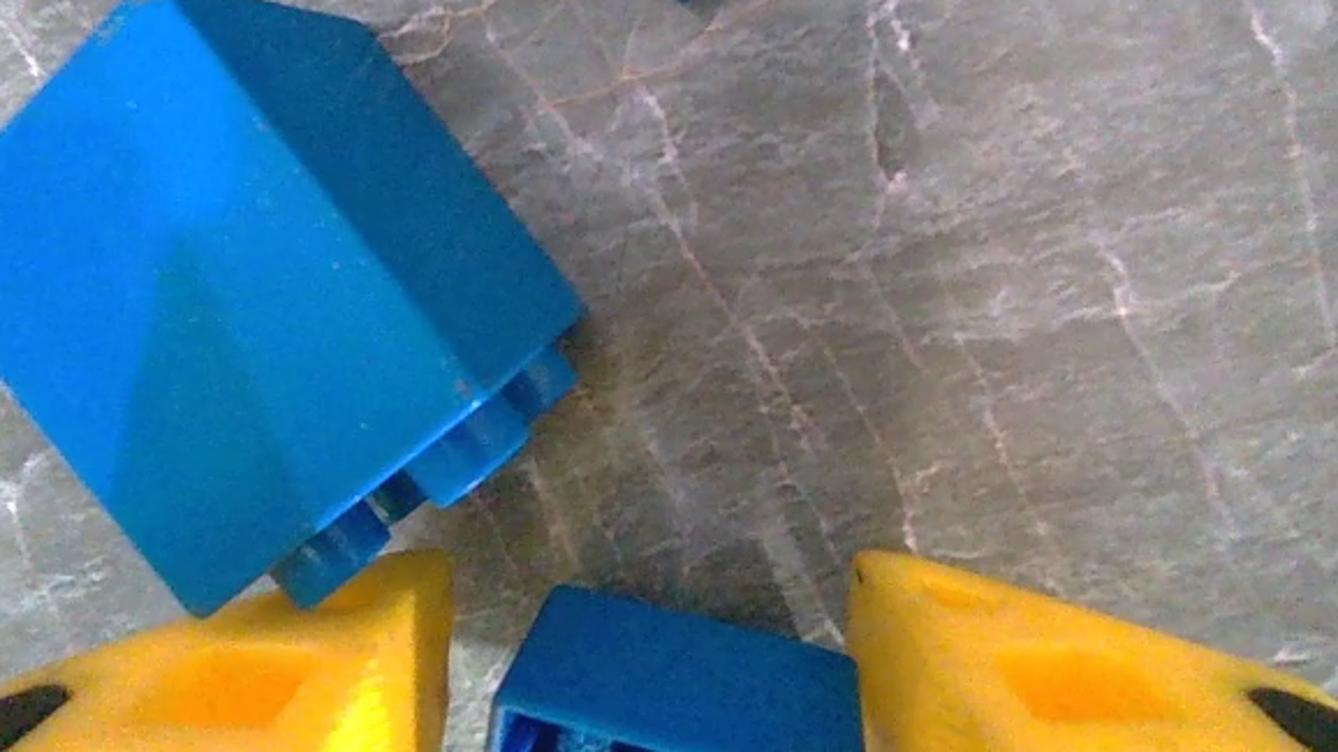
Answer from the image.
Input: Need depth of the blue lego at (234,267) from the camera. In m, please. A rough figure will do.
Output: about 0.06 m
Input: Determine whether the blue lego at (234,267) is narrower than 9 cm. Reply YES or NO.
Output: YES
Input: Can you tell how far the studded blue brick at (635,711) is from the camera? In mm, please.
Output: about 80 mm
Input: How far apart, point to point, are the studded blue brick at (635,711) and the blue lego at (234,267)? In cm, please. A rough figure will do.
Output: about 5 cm
